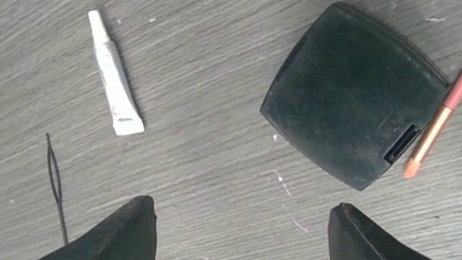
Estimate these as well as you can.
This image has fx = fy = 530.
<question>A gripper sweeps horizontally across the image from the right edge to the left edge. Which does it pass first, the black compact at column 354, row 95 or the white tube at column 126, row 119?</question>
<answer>The black compact.</answer>
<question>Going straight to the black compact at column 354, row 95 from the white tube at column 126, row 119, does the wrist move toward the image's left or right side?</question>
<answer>Right.</answer>
